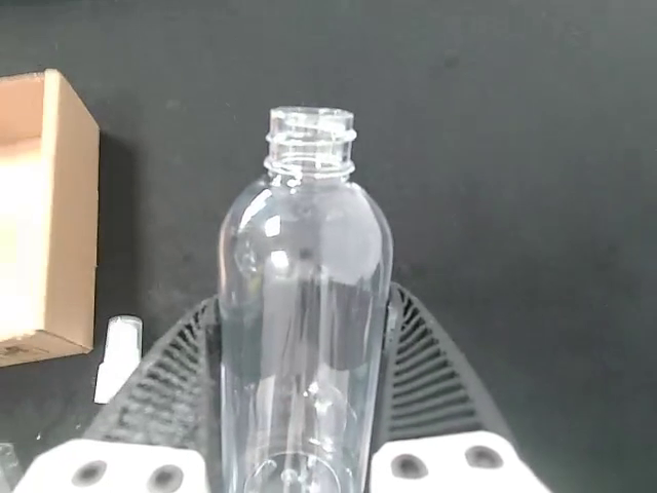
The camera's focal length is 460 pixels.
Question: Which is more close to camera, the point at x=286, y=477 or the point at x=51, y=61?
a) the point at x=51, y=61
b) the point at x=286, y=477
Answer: b)

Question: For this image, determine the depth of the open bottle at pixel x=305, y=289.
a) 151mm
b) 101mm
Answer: b)

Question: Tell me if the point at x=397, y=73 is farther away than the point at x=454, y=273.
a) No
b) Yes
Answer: b)

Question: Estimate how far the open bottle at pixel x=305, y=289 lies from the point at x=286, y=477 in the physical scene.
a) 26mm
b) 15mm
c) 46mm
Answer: c)

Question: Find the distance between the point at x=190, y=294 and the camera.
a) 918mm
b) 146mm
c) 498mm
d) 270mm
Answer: d)

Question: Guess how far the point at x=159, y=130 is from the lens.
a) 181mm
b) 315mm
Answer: b)

